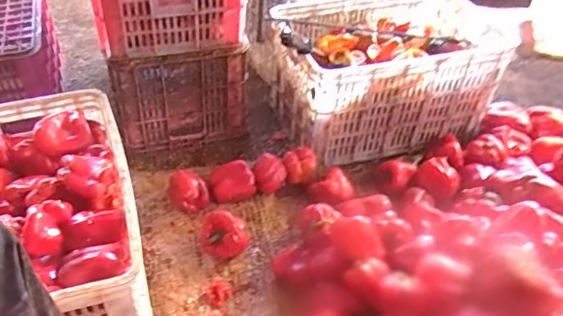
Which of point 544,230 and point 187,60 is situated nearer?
point 544,230

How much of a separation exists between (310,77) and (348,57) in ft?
0.687

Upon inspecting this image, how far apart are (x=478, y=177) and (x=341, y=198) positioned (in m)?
0.287

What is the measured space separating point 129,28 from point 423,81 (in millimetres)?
672

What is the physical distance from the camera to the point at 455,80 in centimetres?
122.2

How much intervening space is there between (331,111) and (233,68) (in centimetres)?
27.2

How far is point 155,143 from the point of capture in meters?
1.259

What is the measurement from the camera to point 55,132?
2.954 ft

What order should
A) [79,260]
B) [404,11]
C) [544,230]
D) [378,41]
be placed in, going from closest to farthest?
[79,260] → [544,230] → [378,41] → [404,11]

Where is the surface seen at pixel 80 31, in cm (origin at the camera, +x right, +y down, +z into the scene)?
(-81.5, -51.2, 201.1)

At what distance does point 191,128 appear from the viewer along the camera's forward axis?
128.3cm

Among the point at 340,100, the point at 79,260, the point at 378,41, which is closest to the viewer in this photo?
the point at 79,260

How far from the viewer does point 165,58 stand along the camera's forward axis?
1159mm

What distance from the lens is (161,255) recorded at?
98.3cm

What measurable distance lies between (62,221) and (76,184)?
0.254 feet

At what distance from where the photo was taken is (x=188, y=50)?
1197 millimetres

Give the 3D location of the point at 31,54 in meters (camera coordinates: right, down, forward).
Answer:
(-0.638, -0.264, 1.251)

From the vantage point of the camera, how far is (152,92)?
1196 mm

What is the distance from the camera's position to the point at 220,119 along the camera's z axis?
4.272ft

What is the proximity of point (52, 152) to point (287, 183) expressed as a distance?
0.517 meters

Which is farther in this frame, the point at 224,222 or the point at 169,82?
the point at 169,82

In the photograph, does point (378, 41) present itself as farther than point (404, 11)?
No

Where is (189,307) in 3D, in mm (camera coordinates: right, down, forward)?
(-167, 271, 895)
